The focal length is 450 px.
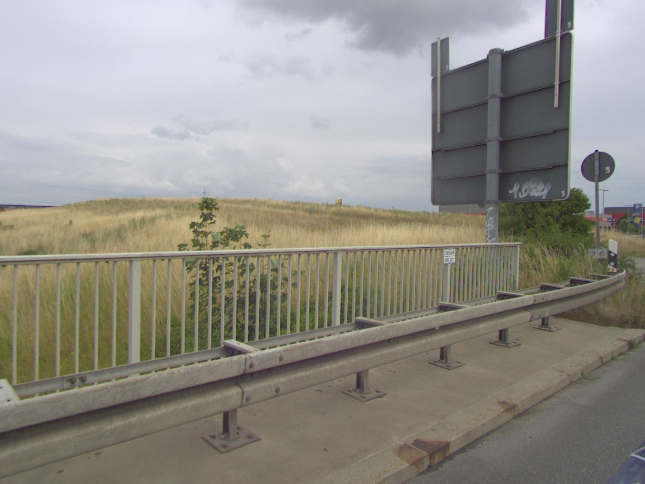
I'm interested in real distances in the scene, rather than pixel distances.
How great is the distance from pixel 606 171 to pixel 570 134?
1083 mm

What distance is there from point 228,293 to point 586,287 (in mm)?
4832

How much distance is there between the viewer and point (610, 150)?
9583 millimetres

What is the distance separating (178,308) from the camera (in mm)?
11096

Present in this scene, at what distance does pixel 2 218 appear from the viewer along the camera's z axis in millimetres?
45813

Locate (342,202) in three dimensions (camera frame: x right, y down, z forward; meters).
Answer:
(2.37, -4.69, 56.60)

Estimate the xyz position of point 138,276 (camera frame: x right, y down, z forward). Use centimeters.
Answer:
(-140, 25, 333)

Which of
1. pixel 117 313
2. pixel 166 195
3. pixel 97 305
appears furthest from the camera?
pixel 166 195

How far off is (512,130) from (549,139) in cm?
95

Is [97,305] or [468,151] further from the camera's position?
[97,305]

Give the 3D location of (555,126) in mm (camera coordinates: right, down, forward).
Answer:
(5069, -2444, 10357)

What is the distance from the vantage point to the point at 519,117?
11061mm

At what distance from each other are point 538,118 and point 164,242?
13854 millimetres

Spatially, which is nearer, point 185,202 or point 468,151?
point 468,151

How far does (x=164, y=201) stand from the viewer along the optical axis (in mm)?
51353

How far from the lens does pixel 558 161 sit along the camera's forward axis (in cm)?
1030

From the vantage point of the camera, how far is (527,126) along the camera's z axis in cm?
1091

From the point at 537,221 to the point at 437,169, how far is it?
19.3 ft

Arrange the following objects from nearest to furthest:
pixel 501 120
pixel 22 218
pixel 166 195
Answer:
pixel 501 120 → pixel 22 218 → pixel 166 195

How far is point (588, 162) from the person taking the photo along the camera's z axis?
9.89m

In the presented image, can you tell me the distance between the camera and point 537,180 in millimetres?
10745

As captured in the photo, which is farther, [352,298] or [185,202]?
[185,202]

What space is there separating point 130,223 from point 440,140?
21.6 meters
